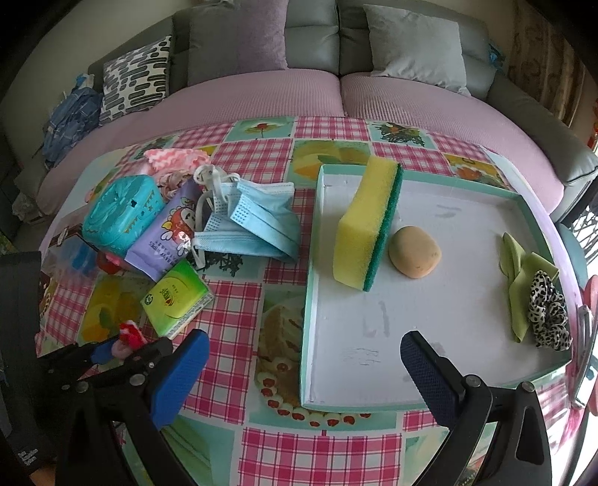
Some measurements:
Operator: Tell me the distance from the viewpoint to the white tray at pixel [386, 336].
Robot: 17.3 centimetres.
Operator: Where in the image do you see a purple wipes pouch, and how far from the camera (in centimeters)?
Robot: [166, 233], 18.7 centimetres
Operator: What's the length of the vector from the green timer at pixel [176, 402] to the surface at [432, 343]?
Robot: The camera can't see the green timer from here.
